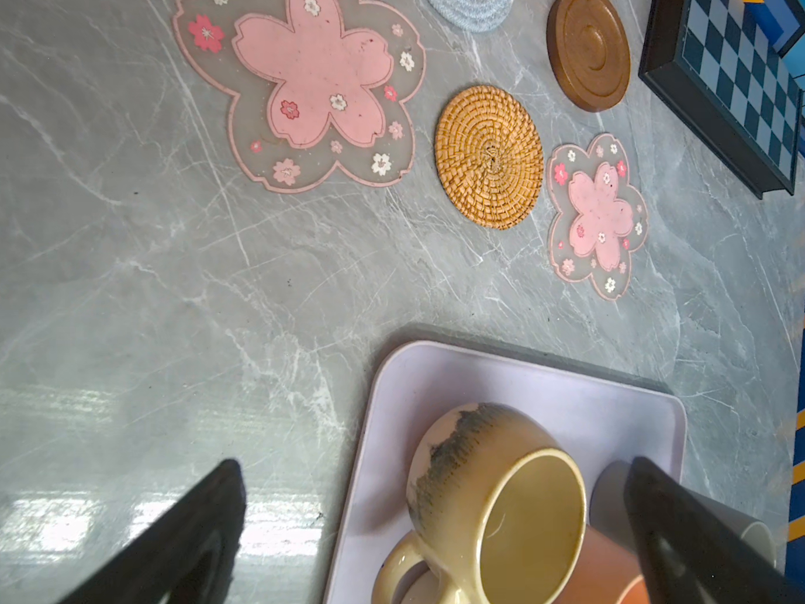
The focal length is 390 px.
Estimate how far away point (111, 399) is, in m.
0.196
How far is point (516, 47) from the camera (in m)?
0.339
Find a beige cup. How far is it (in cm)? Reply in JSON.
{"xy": [494, 487], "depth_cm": 20.0}
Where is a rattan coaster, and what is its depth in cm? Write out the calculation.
Pixel: (487, 138)
Edges: (489, 86), (489, 227)
Size in pixels = 227 - 86 = 141 px
Physical size: about 10.7 cm
Depth = focal length * physical size / size in pixels = 390 * 10.7 / 141 = 29.6 cm
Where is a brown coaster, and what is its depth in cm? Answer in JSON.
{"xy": [588, 46], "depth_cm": 37.7}
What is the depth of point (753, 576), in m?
0.061
